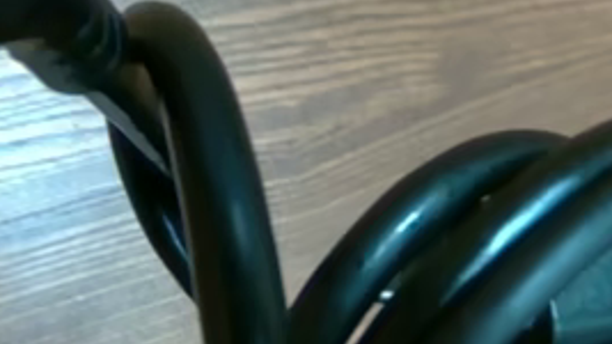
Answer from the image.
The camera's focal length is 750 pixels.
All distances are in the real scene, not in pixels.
How far is pixel column 269, row 10 from pixel column 237, row 205?
Answer:
0.346m or so.
Estimate the distance from the camera to pixel column 399, row 168.
Answer:
0.428m, roughly.
Estimate the real-world distance between pixel column 500, row 182 and pixel column 340, row 33.
Answer:
Estimated: 0.344m.
Tell me the distance between the camera and pixel column 500, row 182.
Answer:
It's about 0.088m away.
